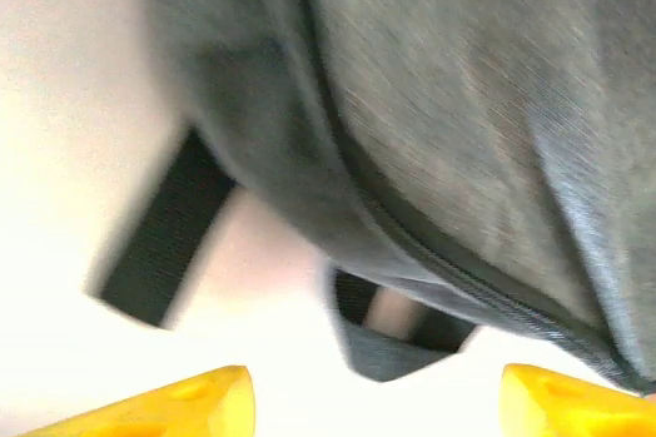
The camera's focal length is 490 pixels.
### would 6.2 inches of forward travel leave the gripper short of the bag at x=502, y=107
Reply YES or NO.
NO

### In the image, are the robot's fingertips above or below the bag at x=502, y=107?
Below

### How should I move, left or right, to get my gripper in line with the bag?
Right

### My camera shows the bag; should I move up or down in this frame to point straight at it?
Up

